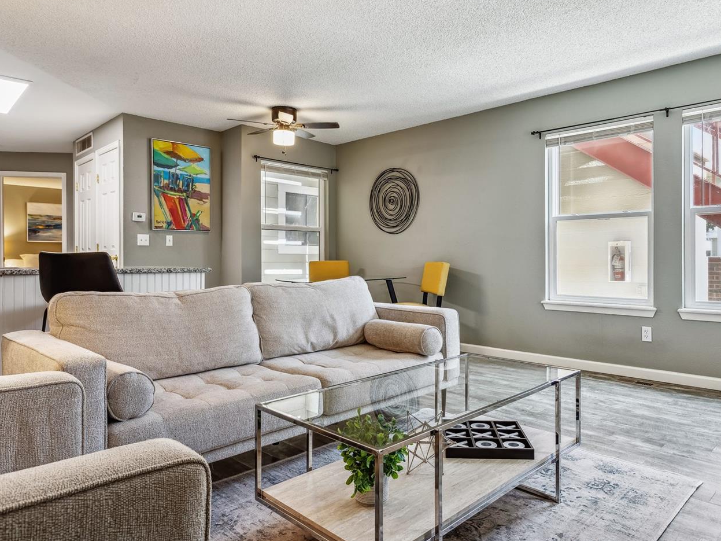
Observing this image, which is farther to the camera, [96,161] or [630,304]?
[96,161]

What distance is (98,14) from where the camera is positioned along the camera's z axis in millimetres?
3115

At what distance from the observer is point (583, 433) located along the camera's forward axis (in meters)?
2.62

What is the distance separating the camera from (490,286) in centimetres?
483

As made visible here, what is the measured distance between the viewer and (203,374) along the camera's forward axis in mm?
2423

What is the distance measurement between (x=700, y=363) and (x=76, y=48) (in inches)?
200

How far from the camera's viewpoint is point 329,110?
4984 mm

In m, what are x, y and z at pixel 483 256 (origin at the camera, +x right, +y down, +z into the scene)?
(1.23, -0.14, 4.89)

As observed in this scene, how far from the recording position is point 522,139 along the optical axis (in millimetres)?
4575

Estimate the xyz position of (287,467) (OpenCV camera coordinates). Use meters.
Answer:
(-0.32, 0.87, 2.21)

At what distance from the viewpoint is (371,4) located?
9.55 ft

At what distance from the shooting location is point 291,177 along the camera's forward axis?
6129 mm

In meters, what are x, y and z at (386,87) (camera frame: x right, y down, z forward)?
(0.23, -1.58, 4.28)

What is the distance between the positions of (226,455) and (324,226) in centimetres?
461

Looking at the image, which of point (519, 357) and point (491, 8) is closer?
point (491, 8)

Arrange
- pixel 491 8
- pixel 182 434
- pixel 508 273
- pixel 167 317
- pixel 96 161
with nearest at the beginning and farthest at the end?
1. pixel 182 434
2. pixel 167 317
3. pixel 491 8
4. pixel 508 273
5. pixel 96 161

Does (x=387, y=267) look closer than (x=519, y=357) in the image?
No

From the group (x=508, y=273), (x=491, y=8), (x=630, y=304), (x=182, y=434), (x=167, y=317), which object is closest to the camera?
(x=182, y=434)

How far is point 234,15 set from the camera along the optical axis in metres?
3.10

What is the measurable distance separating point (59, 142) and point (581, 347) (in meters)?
6.76

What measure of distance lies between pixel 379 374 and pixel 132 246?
4004mm

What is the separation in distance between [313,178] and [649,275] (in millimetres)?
4040

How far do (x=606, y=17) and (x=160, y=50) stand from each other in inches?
118
